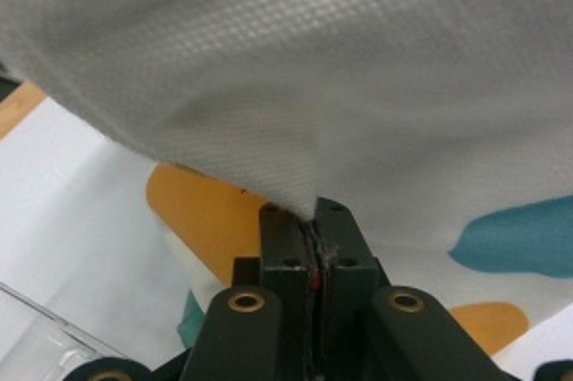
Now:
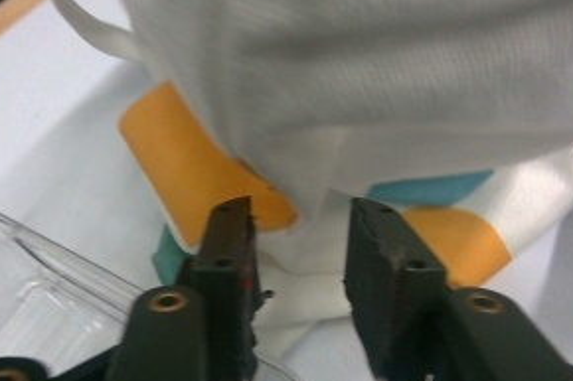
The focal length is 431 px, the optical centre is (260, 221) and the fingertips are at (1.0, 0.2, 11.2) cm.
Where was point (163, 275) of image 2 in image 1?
[187, 342]
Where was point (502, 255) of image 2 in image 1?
[520, 326]
